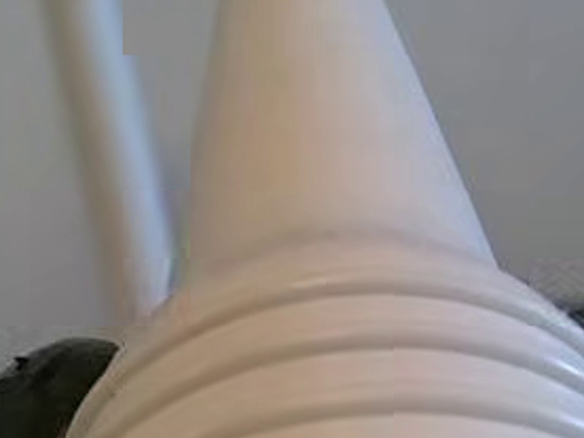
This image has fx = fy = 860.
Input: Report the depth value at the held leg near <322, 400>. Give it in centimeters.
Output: 6.0
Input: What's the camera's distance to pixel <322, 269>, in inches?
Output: 2.4
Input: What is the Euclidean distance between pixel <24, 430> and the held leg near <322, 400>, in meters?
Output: 0.026
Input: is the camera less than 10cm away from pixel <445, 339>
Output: Yes
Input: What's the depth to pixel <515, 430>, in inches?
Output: 2.4
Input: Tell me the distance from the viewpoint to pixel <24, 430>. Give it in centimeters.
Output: 6.8
